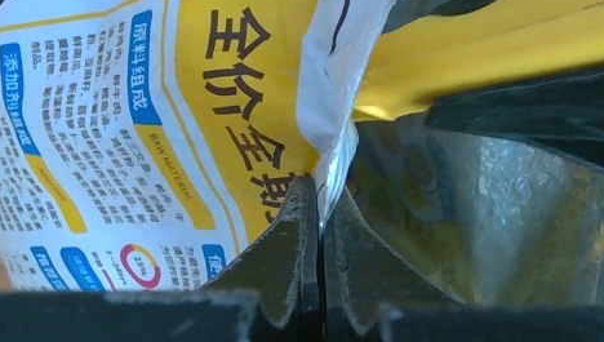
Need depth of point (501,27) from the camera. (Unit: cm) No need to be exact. I'd say 13 cm.
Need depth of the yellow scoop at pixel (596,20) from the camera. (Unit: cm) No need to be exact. I'd say 12 cm.
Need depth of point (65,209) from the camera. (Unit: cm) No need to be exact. I'd say 20 cm.
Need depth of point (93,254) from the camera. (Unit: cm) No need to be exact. I'd say 20 cm.
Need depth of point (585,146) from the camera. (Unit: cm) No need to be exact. I'd say 15 cm.
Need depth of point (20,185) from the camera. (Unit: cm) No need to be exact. I'd say 20 cm.
